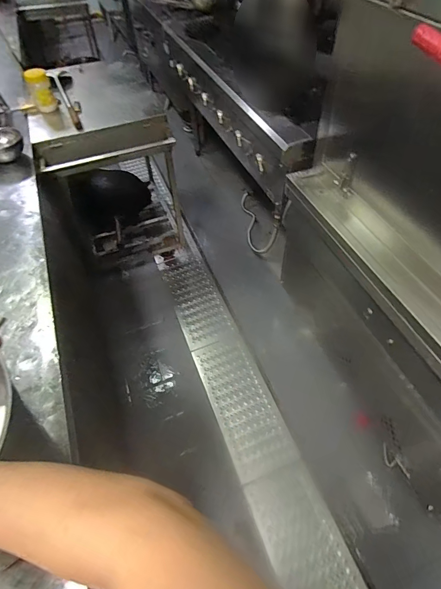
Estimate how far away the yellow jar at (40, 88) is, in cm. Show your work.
Opposite edges: (32, 68), (49, 113)
Actual span ~ 18.2 cm
Apparent span = sqrt((49 - 32)**2 + (113 - 68)**2) = 48 px
Focal length ~ 350 px
Depth = focal length * actual span / apparent span = 350 * 18.2 / 48 = 132.7 cm
